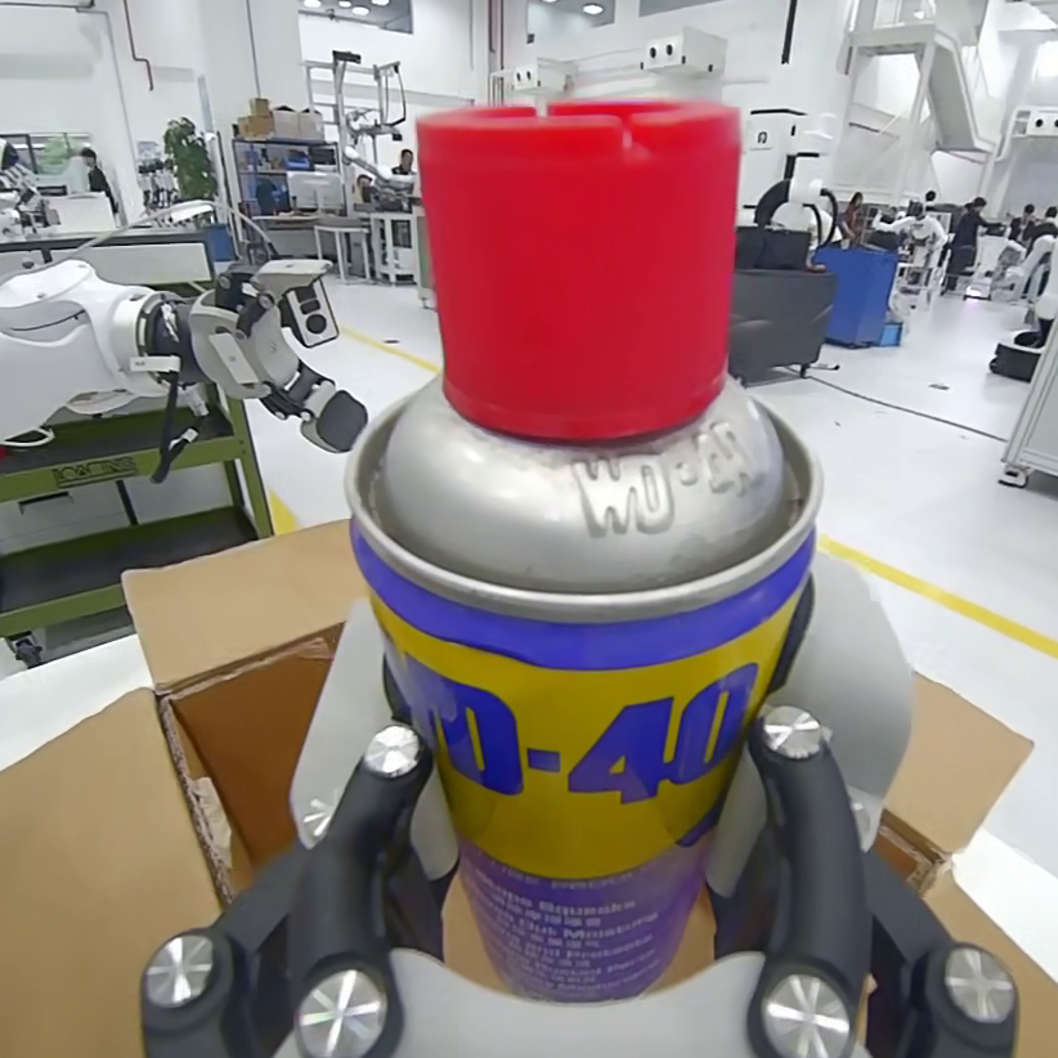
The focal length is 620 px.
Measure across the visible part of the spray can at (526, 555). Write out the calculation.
Actual span ≈ 5.6 cm
Edge pixels: (363, 572), (813, 527)
Span in the image = √((813 - 363)² + (572 - 527)²) = 452 px
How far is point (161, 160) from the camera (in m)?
4.943
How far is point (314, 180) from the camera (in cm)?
507.1
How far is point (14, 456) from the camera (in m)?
1.267
